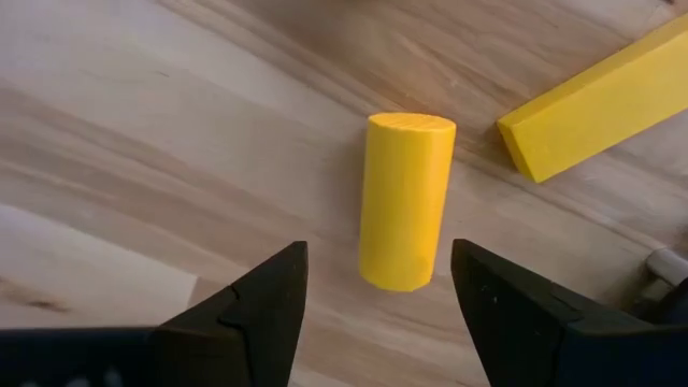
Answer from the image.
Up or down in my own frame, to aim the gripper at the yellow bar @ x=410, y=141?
It's up.

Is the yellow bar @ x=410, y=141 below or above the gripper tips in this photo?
The yellow bar @ x=410, y=141 appears above the gripper tips in the photo.

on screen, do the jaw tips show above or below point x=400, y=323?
In the picture, the jaw tips are above point x=400, y=323.

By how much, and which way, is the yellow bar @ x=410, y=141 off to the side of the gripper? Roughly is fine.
About 7 millimeters to the right.

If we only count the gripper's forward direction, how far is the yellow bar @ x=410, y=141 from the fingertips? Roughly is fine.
9 millimeters forward.

